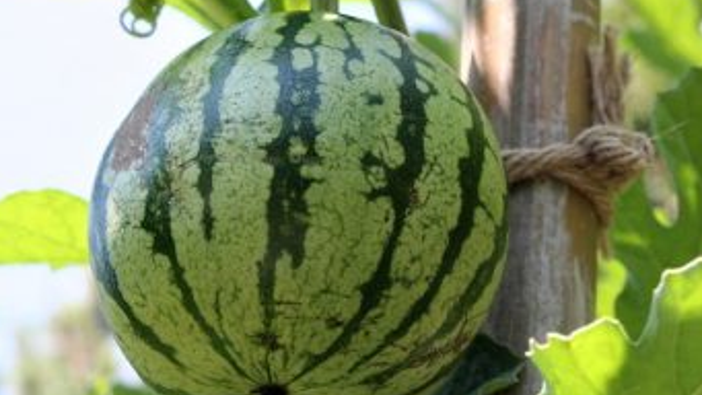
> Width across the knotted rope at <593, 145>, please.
about 0.060 metres
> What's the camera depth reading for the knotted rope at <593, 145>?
about 0.929 metres
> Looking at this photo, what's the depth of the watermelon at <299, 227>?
about 0.797 metres
